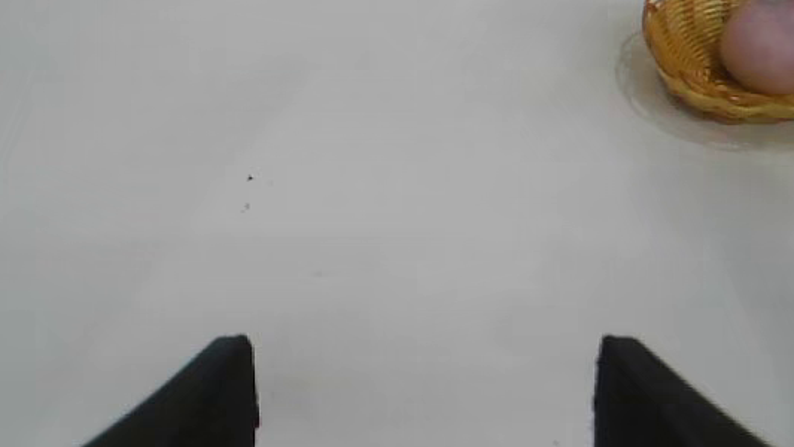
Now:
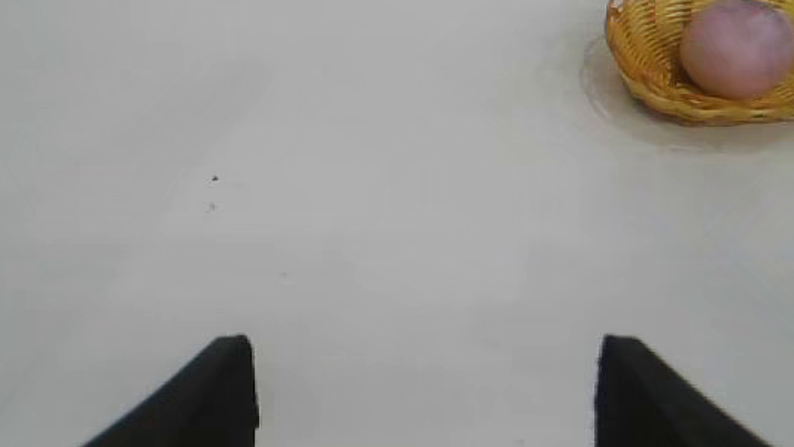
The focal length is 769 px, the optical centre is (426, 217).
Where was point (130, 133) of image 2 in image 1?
[165, 133]
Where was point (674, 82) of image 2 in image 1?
[713, 79]
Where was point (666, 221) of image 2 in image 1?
[704, 221]
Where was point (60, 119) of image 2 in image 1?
[97, 120]
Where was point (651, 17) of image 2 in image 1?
[690, 12]
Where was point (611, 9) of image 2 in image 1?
[648, 5]
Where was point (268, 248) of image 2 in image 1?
[301, 247]
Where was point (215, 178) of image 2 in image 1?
[249, 177]
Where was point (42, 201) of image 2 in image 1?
[79, 201]
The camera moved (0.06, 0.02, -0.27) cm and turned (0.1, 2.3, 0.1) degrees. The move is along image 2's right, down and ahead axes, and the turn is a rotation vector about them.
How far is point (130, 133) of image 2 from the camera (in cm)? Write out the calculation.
In image 1: (165, 133)
Lens distortion: small
With the camera's turn undone = (165, 133) rotated by (-0.1, -2.3, -0.1) degrees = (130, 134)
Shift in y = 134 - 133 = 1 px, too small to triangulate
Estimated depth ≈ 37.9 cm
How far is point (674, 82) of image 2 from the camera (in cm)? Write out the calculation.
In image 1: (713, 79)
Lens distortion: small
With the camera's turn undone = (713, 79) rotated by (-0.1, -2.3, -0.1) degrees = (678, 82)
Shift in x = 678 - 674 = 4 px, too small to triangulate
Estimated depth ≈ 42.3 cm
